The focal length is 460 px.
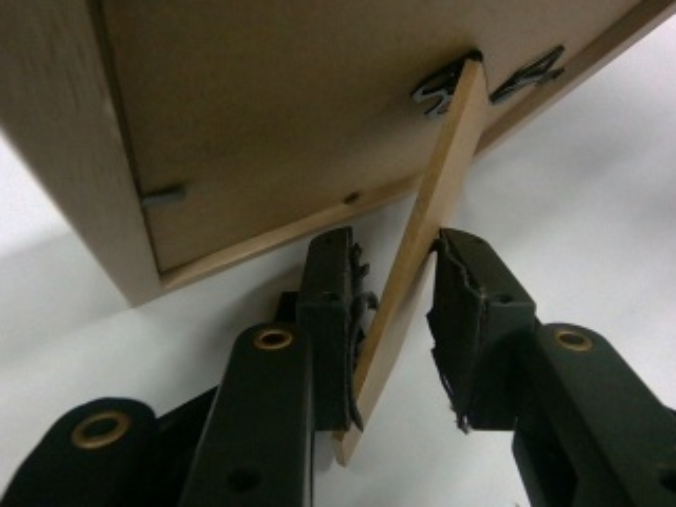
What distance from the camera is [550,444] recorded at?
62mm

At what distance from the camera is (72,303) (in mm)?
126

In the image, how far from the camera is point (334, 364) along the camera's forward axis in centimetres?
7.4

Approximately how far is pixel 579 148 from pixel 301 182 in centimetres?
13.9

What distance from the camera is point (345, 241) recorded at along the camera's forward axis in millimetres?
97

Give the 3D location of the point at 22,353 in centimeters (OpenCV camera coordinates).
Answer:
(-8.0, 2.5, 11.7)

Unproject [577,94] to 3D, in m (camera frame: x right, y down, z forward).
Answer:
(0.115, -0.076, 0.215)

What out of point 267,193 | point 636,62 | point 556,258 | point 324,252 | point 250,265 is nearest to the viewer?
point 324,252

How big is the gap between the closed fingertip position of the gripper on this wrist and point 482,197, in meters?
0.076

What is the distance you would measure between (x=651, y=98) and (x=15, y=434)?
11.26 inches

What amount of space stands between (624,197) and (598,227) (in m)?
0.024

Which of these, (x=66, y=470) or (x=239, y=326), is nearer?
(x=66, y=470)

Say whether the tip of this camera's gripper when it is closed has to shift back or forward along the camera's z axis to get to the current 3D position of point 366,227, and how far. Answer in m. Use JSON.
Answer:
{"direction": "forward", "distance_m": 0.044}

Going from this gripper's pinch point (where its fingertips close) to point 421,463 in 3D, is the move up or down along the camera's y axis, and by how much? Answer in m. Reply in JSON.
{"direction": "down", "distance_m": 0.048}

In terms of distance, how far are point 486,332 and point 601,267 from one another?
0.116m

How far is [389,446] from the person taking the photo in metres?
0.118

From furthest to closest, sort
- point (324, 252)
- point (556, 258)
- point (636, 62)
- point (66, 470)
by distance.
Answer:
point (636, 62) → point (556, 258) → point (324, 252) → point (66, 470)

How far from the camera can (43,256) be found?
0.132 m

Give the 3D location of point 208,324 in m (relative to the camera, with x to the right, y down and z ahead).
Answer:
(-0.036, 0.020, 0.129)

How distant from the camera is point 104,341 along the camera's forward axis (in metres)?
0.122

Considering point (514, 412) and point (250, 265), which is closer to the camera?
point (514, 412)

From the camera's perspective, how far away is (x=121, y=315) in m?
0.126

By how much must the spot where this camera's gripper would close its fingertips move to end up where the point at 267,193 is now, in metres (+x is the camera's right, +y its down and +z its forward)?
(-0.031, -0.021, 0.002)

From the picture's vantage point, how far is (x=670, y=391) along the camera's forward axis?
0.459 feet

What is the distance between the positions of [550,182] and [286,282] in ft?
0.376

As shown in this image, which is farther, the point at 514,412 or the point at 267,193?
the point at 267,193

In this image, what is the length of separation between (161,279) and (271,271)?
0.103 ft
